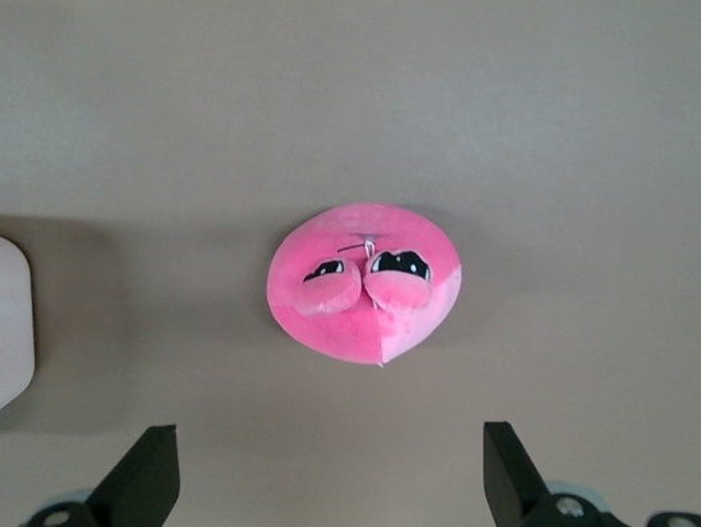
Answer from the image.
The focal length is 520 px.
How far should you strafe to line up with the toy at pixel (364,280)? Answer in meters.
Right: 0.012 meters.

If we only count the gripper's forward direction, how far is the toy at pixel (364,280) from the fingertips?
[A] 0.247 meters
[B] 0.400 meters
[A]

